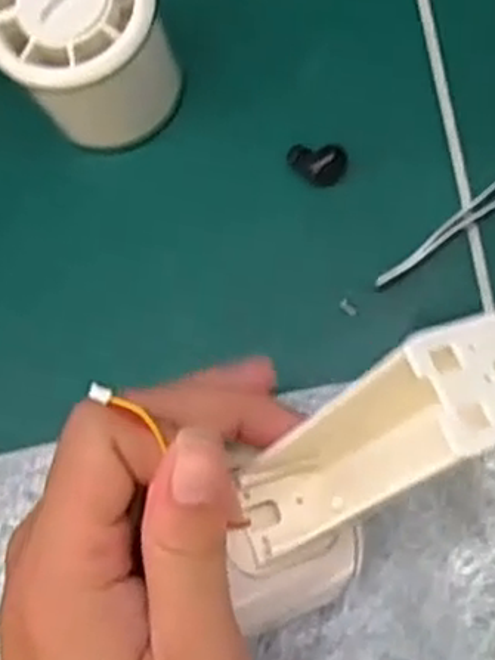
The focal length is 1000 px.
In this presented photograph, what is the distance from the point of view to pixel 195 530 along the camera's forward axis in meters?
0.247

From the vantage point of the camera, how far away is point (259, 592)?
27.0 cm

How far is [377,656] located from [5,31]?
9.34 inches

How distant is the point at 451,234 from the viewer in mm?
349

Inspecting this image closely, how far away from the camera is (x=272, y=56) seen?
37.8cm

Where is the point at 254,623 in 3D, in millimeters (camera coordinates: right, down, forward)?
(2, 80, 271)

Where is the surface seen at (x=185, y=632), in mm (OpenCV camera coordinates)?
(-15, 75, 246)

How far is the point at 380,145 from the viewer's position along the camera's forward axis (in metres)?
0.365

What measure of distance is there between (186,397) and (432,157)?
147mm

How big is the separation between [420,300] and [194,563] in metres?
0.142

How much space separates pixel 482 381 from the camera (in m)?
0.200

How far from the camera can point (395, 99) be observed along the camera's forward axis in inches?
14.50

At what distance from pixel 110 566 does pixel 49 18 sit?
0.595 feet

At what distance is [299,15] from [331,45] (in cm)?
1.7

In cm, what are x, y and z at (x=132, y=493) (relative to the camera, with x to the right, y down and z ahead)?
(-2.9, 4.1, 25.0)

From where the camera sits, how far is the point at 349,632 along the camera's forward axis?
12.76 inches

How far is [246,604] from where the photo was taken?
0.879 ft
